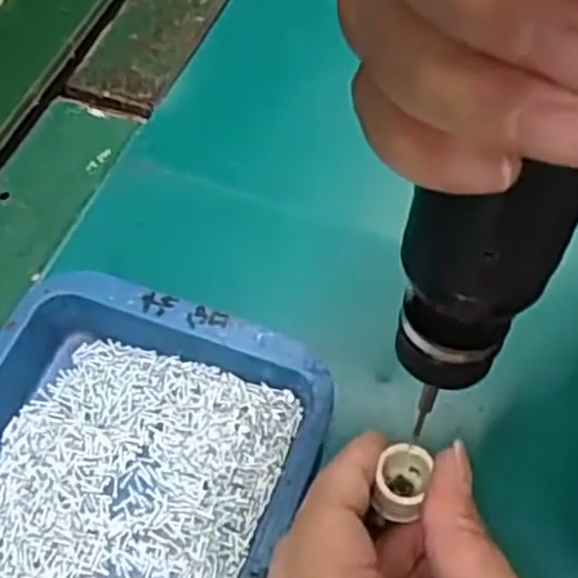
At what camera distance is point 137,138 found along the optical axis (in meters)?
0.36

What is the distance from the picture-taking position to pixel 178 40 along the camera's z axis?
392 millimetres

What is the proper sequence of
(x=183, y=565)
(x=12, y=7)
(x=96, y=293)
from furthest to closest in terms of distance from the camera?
(x=12, y=7) → (x=96, y=293) → (x=183, y=565)

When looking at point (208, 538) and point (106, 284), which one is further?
point (106, 284)

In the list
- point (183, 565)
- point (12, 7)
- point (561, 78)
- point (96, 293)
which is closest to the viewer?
point (561, 78)

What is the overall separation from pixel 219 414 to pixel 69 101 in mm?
180

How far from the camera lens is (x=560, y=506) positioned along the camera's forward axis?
0.28 meters

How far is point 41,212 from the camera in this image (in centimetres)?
34.1

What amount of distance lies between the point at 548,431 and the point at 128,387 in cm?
15.1

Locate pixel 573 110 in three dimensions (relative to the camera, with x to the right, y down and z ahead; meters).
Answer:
(0.041, -0.026, 0.115)

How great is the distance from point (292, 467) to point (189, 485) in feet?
0.13

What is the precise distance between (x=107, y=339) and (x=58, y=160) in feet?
0.33

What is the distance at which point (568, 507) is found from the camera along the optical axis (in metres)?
0.28

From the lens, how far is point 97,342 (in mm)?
303

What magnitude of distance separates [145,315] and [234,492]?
0.229 ft

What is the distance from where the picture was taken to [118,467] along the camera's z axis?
0.28m

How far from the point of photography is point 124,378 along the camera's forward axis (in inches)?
11.58

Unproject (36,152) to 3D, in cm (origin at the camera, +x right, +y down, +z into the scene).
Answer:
(-11.4, -6.1, 35.8)

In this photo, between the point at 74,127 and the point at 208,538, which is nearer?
the point at 208,538

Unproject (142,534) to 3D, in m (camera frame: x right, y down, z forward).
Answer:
(-0.049, 0.082, 0.267)

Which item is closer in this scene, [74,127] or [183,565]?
[183,565]

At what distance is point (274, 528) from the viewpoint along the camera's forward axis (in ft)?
0.82

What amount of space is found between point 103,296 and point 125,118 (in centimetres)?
11.4
